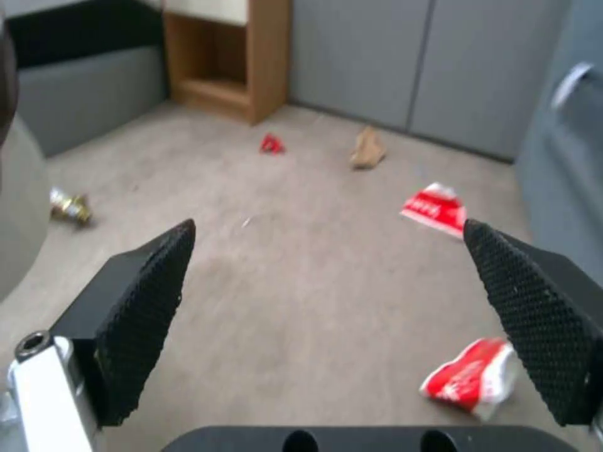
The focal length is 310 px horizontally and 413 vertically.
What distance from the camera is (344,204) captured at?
2.875ft

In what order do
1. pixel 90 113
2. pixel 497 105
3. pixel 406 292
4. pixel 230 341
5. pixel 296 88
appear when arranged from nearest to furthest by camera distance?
pixel 230 341 → pixel 406 292 → pixel 90 113 → pixel 497 105 → pixel 296 88

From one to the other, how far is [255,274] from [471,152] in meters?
1.06

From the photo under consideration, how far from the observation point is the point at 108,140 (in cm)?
102.3

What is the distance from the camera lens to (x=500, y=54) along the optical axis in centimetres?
112.5

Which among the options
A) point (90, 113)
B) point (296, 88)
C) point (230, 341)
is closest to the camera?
point (230, 341)

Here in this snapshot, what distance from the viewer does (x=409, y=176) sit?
1.05m

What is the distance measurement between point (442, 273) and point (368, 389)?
0.33m

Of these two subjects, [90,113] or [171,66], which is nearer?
[90,113]

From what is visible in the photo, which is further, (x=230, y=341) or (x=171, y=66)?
(x=171, y=66)

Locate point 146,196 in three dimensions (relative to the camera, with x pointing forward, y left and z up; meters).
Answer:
(0.816, 0.415, 0.041)

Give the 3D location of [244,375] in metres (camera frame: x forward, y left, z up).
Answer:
(0.467, 0.089, -0.180)

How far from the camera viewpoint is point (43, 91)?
0.87 metres

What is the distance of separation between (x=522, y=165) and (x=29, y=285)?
134.7cm

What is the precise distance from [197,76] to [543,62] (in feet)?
4.54

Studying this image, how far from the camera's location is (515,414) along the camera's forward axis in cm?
46.4

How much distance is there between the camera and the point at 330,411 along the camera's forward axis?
17.26 inches

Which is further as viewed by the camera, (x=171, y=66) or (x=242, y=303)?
(x=171, y=66)

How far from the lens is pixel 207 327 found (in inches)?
20.63

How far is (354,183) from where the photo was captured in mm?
981

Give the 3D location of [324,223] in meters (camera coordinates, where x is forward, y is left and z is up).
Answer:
(0.801, -0.056, -0.010)

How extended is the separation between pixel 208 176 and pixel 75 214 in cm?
33.9

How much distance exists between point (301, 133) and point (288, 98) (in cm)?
32.4
